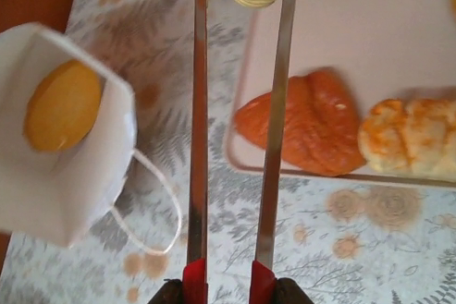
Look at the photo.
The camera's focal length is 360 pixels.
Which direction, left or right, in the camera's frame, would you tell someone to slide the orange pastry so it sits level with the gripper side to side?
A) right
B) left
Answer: B) left
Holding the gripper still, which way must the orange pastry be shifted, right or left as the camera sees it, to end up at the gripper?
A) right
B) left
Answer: B) left
